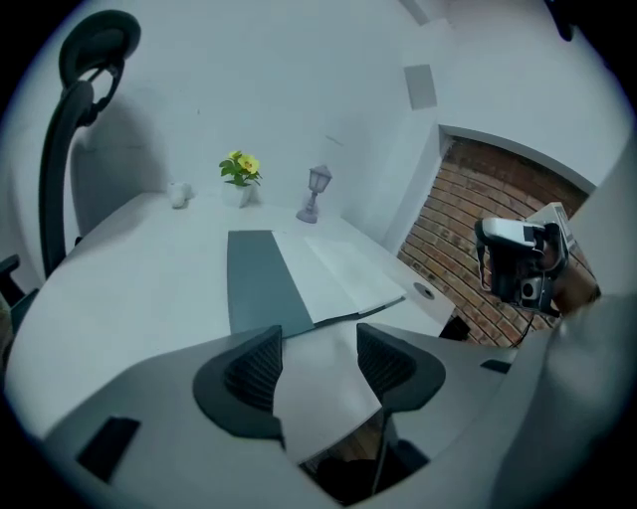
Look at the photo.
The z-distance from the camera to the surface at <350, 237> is 508 millimeters.
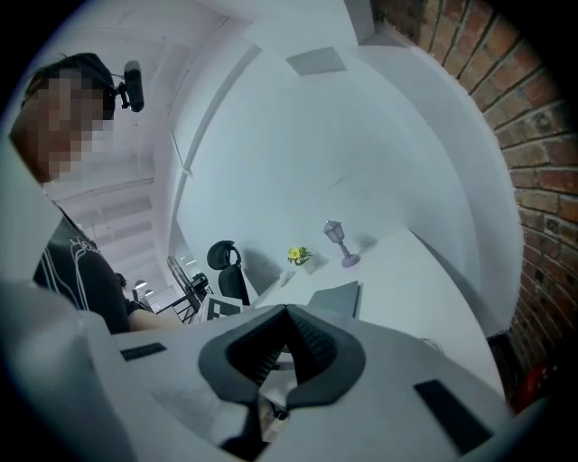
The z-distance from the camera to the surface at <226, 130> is 771 millimeters.
